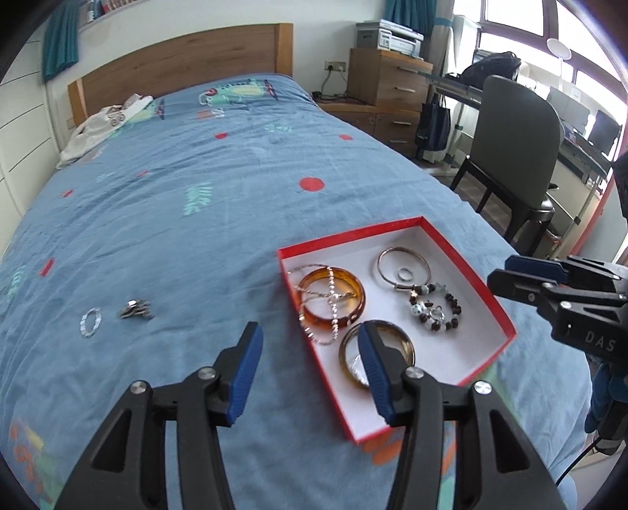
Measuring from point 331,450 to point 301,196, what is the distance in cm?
34.8

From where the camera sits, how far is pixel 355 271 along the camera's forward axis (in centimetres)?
28.3

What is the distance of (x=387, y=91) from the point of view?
123.9 centimetres

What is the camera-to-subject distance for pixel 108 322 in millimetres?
208

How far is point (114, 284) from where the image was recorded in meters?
0.241

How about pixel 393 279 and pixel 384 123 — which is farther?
pixel 384 123

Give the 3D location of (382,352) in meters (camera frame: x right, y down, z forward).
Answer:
(0.029, 0.036, 0.089)

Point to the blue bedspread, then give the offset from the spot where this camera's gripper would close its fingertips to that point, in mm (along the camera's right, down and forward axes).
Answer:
[196, 219], offset (-173, -103, 203)

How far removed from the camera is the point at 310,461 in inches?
5.75

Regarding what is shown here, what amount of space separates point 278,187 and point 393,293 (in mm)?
262

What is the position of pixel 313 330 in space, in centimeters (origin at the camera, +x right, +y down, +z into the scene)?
(0.3, 6.6, 23.0)

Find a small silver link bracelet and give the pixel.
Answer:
[89,322]

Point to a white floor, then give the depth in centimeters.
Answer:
(397, 241), 31.3 centimeters

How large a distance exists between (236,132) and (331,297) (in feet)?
1.948

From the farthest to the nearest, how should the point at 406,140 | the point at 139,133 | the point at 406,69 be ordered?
the point at 406,140 > the point at 406,69 > the point at 139,133

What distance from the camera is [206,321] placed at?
225mm

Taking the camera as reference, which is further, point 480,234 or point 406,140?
point 406,140

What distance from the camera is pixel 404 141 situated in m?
1.569

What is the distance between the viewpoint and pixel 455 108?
1.240 m

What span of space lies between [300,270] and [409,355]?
0.151 metres
